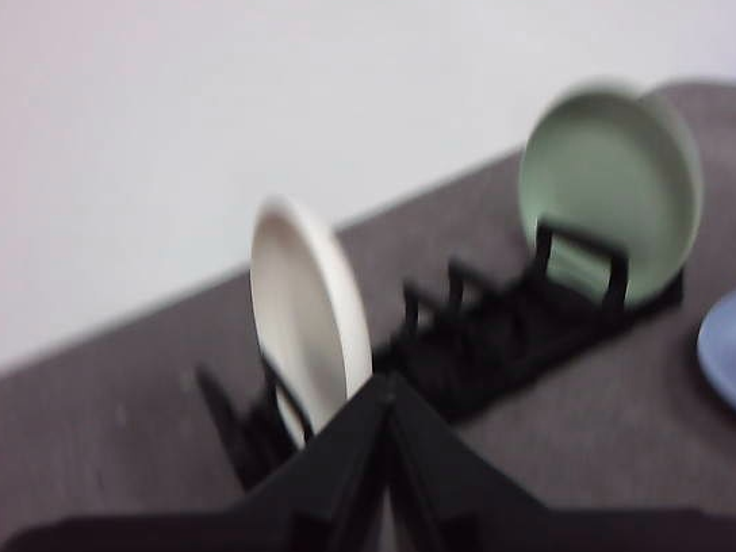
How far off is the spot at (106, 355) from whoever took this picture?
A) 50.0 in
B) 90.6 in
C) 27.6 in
C)
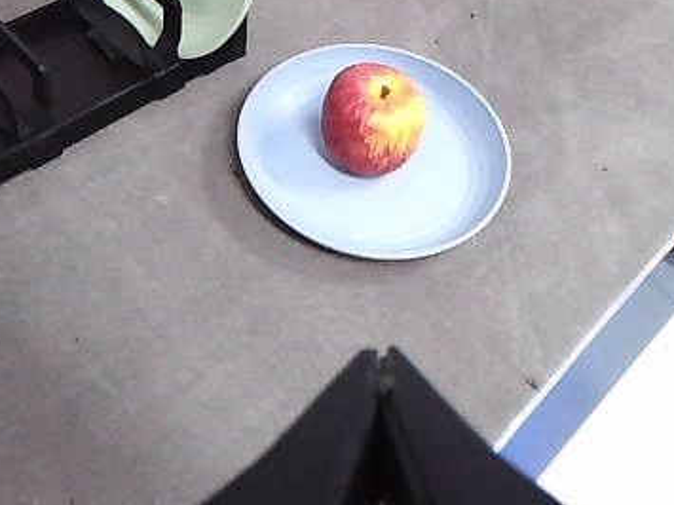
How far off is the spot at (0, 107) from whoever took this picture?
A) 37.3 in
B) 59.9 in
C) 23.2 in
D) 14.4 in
C)
